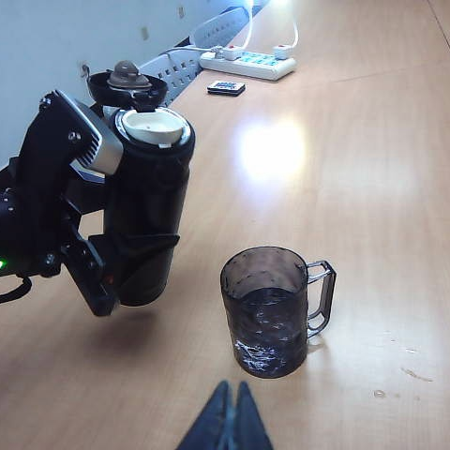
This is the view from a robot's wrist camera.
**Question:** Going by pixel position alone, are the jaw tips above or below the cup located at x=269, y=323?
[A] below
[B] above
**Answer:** [A] below

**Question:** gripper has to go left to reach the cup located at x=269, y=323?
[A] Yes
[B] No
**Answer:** [B] No

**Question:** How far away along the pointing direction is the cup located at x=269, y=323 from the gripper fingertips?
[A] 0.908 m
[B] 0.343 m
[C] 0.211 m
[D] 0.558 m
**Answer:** [C] 0.211 m

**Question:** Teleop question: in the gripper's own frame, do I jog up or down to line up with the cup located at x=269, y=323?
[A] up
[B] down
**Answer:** [B] down

